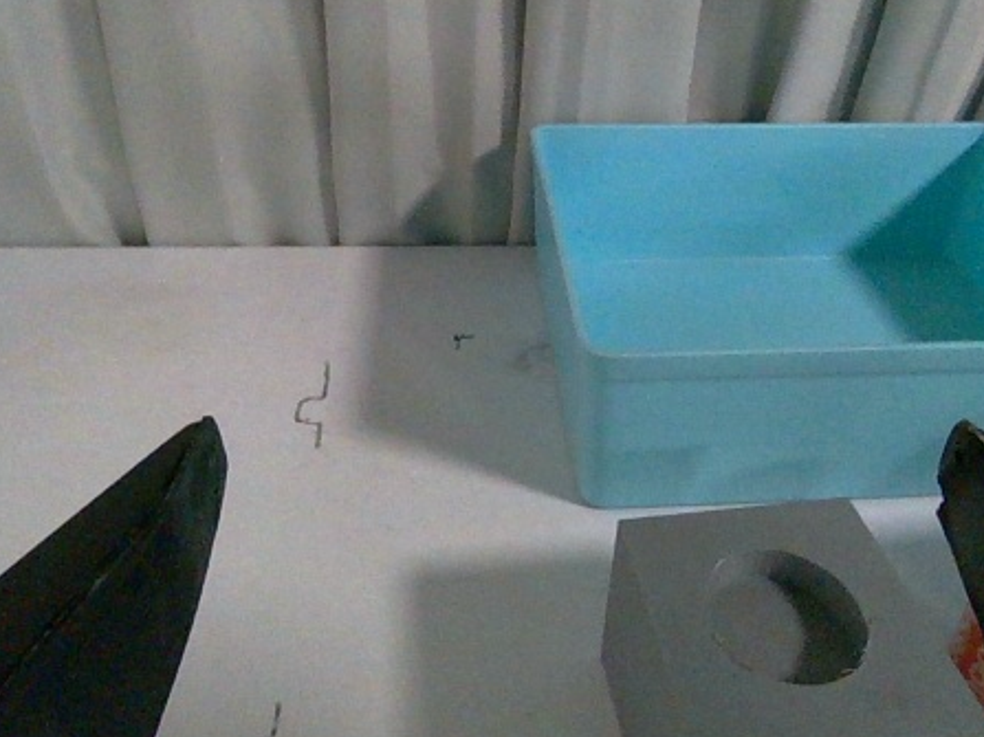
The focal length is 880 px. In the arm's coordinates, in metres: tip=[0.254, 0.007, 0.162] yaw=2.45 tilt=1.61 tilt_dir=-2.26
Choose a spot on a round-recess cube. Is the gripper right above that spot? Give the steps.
Round-recess cube: pixel (782, 665)
Going straight down, the gripper lands: below the image
Gap right in the image ≈ 0.095 m
Gap up in the image ≈ 0.108 m
Image right, in the arm's axes = (cos(yaw), sin(yaw)) = (cos(2.45), sin(2.45)) = (-0.770, 0.638)
Image up, in the arm's axes = (-sin(yaw), cos(yaw)) = (-0.638, -0.770)
Move = gap right * image right + gap up * image up = 0.095 * (-0.770, 0.638) + 0.108 * (-0.638, -0.770) = (-0.142, -0.023) m
Target = tip + move = (0.254, 0.007) + (-0.142, -0.023) = (0.112, -0.016) m
Distance to move = sqrt((-0.142)^2 + (-0.023)^2) = 0.144 m
Lined up (within 0.02 m)? 0.144 >= 0.02, so no
